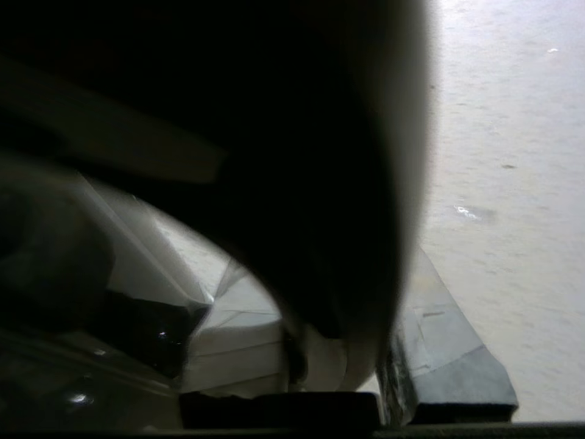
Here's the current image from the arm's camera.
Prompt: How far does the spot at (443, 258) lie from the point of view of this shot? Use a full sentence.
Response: Seen from the camera, the spot at (443, 258) lies at a depth of 22.4 centimeters.

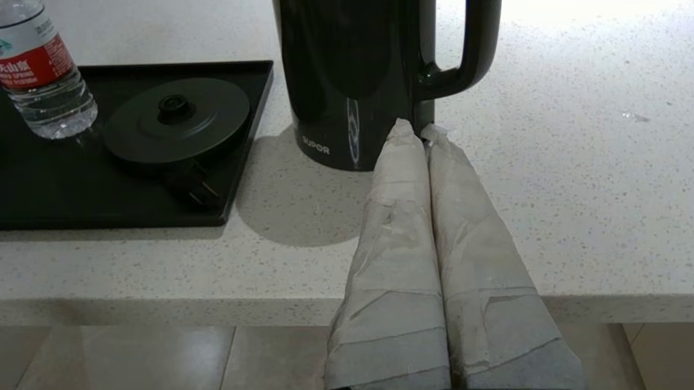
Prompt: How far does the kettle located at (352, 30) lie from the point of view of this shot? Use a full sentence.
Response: Seen from the camera, the kettle located at (352, 30) lies at a depth of 34.1 centimeters.

